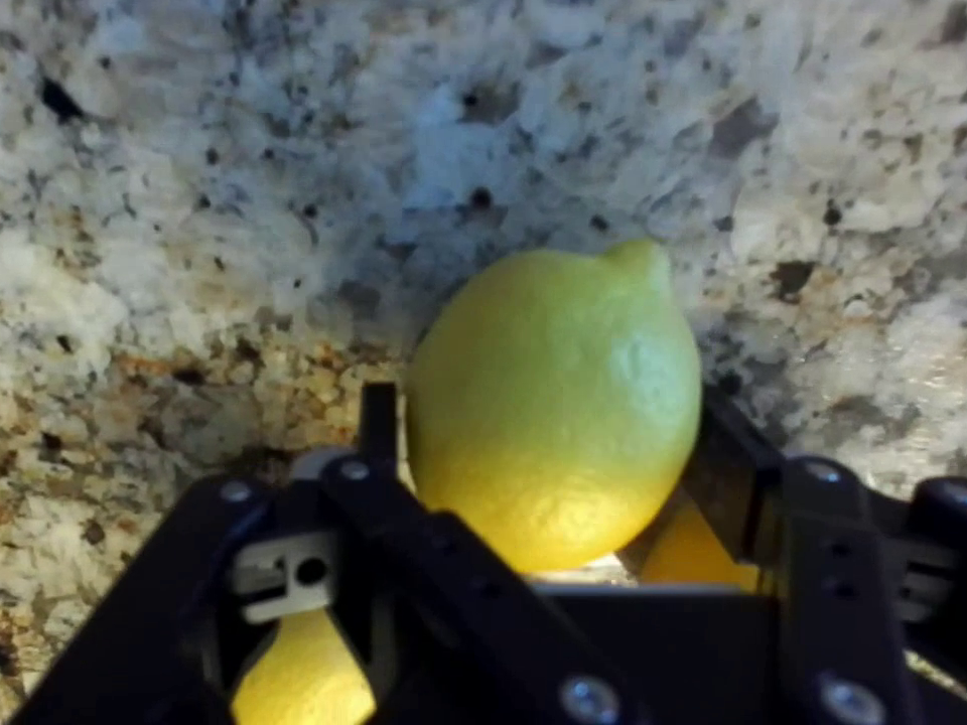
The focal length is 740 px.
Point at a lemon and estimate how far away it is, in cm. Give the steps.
Location: (556, 366)
Edges: (537, 251), (570, 567)
Size in pixels = sqrt((570 - 537)**2 + (567 - 251)**2) = 318 px
Real size ~ 6.1 cm
Distance from the camera = focal length * real size / size in pixels = 740 * 6.1 / 318 = 14.2 cm
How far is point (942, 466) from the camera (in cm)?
18.4
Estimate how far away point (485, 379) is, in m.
0.14
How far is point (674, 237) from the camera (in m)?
0.17
